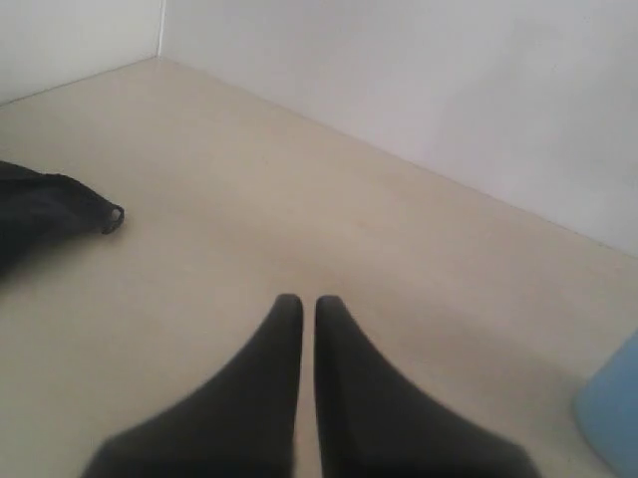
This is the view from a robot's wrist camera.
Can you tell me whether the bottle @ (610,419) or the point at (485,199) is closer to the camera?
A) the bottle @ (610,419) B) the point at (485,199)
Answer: A
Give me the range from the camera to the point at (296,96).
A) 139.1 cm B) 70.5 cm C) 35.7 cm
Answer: B
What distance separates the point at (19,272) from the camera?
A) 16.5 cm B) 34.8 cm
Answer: B
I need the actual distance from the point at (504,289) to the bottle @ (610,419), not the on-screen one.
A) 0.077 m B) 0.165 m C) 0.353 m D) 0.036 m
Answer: B
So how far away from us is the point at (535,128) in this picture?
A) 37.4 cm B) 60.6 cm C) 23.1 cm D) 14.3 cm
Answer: B
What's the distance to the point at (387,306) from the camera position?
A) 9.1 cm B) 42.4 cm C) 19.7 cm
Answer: B
